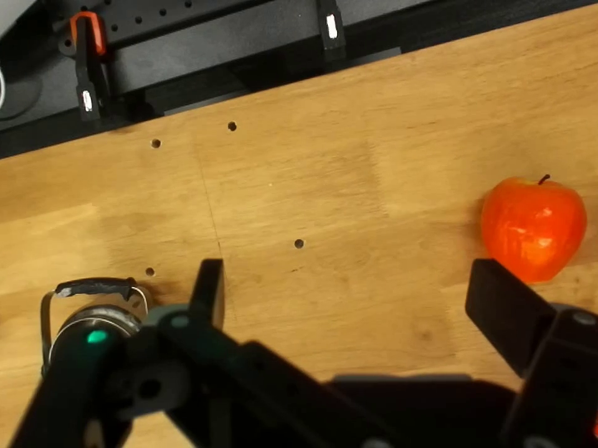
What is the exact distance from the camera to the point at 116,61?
1.462ft

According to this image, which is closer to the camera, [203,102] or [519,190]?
[519,190]

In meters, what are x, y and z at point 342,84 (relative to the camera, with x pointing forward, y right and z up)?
(0.428, 0.040, 0.129)

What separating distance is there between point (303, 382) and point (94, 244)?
44.0 cm

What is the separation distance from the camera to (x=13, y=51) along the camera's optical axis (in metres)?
0.452

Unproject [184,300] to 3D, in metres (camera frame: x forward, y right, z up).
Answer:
(0.467, -0.119, -0.079)

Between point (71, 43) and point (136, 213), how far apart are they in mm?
180

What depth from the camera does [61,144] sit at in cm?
45.9

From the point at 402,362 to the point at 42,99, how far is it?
17.74 inches

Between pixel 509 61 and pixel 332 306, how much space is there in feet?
0.894

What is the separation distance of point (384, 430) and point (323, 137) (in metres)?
0.380

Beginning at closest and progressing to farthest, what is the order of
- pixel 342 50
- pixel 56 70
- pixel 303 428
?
pixel 303 428, pixel 342 50, pixel 56 70

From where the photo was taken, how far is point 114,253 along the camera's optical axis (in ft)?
1.534

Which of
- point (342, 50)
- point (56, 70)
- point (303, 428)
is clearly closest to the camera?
point (303, 428)

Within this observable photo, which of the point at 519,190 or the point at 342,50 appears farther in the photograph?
the point at 342,50

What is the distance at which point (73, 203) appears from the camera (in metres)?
0.465

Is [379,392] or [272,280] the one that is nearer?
[379,392]

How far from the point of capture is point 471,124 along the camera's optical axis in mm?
422

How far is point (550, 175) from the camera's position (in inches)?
16.59

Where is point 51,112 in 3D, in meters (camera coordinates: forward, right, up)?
(0.456, -0.255, 0.115)

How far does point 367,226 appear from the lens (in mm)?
441

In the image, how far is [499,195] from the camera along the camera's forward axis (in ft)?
1.327

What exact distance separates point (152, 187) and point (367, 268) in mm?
229
